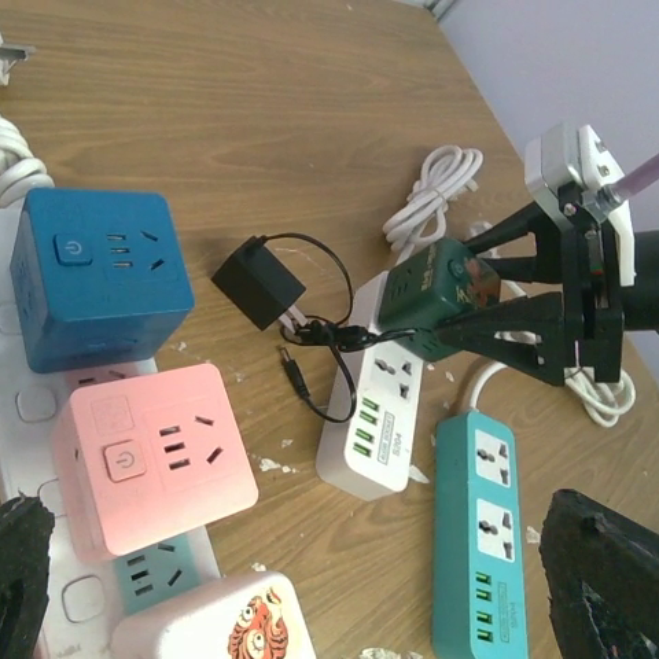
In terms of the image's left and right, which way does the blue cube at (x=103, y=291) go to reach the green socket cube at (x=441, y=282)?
Right.
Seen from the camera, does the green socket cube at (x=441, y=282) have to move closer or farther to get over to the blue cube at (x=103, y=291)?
Closer.
